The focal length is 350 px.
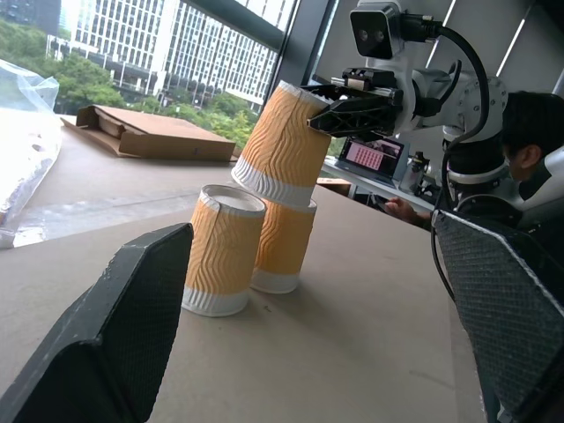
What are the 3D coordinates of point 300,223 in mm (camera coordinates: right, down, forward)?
(12, 9, 320)

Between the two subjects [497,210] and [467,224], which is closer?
[467,224]

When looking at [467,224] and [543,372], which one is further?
[467,224]

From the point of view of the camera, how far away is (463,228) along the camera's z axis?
0.282 feet

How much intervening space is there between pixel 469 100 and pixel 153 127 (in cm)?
50.0

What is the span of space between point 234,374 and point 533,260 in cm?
19.2

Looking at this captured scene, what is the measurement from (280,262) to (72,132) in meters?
0.463

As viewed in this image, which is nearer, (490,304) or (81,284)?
(490,304)

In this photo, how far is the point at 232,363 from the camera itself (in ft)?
0.729

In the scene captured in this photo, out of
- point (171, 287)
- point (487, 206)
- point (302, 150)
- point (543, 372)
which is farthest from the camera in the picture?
point (487, 206)

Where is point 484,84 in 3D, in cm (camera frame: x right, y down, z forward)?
(18.2, -11.9, 32.1)

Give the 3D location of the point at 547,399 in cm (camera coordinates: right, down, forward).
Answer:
(4.5, 3.3, 6.1)

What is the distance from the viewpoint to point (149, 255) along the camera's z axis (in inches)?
2.87

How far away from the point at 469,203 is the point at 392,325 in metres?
0.169

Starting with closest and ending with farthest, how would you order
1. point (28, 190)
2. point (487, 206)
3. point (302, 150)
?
1. point (302, 150)
2. point (28, 190)
3. point (487, 206)

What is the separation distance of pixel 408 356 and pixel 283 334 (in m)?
0.111

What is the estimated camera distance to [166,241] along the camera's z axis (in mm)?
82

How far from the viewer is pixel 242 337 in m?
0.251

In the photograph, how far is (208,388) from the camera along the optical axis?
0.198m

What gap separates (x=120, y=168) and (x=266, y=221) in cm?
29.0

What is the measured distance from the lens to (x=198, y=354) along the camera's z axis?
22.1 centimetres

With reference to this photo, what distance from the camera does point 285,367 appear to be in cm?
23.5

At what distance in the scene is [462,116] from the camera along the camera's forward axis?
0.359 m
